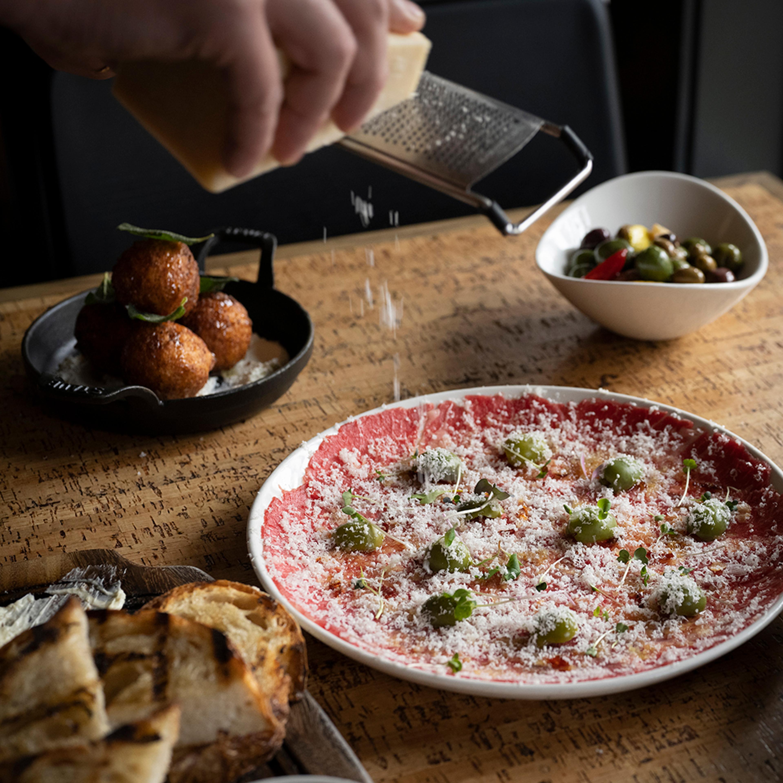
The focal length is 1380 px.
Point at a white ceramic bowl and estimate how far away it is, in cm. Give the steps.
Location: (678, 217)
Edges: (535, 258), (766, 248)
Size in pixels = √((766 − 535)² + (258 − 248)²) = 231 px
Physical size ≈ 13.4 cm
Depth = focal length × physical size ÷ size in pixels = 1380 × 13.4 ÷ 231 = 80.1 cm
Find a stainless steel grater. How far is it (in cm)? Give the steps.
Location: (459, 143)
Edges: (346, 136), (590, 169)
Size in pixels = √((590 − 346)² + (169 − 136)²) = 246 px
Physical size ≈ 12.0 cm
Depth = focal length × physical size ÷ size in pixels = 1380 × 12.0 ÷ 246 = 67.3 cm
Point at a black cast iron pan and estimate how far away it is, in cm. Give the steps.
Location: (142, 399)
Edges: (41, 395), (311, 322)
Size in pixels = √((311 − 41)² + (395 − 322)²) = 280 px
Physical size ≈ 14.1 cm
Depth = focal length × physical size ÷ size in pixels = 1380 × 14.1 ÷ 280 = 69.5 cm
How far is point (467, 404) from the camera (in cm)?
68.8
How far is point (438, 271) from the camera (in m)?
0.869
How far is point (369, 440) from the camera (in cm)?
66.8
